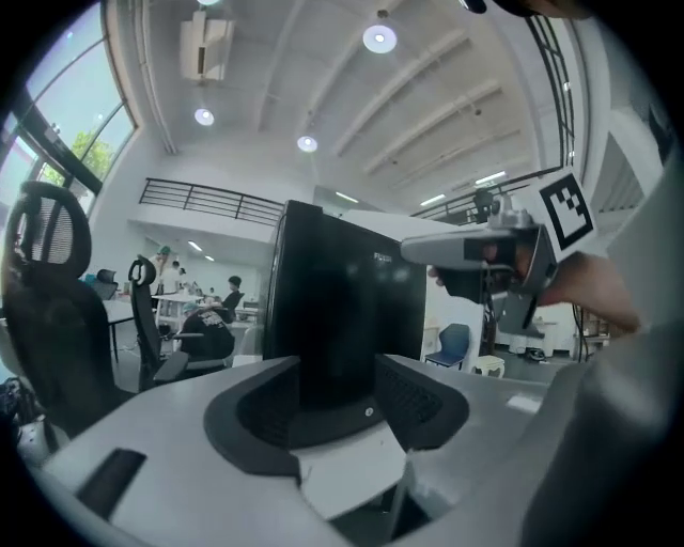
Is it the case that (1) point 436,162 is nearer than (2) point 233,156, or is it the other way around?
(2) point 233,156

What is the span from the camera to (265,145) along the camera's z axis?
3.824 meters

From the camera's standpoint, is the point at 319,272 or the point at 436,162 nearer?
the point at 319,272

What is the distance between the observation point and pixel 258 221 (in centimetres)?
388.3

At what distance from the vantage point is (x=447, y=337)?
1883 mm

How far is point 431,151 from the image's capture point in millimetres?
4000

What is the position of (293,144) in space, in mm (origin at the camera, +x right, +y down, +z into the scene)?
(-1550, -4115, 4210)

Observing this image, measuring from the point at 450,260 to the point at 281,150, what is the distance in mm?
5818

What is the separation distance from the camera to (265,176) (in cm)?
394.9

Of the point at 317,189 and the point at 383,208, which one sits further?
the point at 383,208

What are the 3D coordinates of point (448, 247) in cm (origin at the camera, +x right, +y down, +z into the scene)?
(8.9, -2.2, 12.0)

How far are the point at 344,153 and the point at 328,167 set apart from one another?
709mm

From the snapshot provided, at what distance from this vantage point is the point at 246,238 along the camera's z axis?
3711 mm

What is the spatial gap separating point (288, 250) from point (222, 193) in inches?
189.43

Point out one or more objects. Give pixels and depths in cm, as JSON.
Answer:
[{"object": "fridge", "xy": [342, 310], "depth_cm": 29.7}]

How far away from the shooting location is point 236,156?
347.3 cm

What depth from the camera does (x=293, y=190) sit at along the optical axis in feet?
14.427

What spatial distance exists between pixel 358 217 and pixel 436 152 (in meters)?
3.549
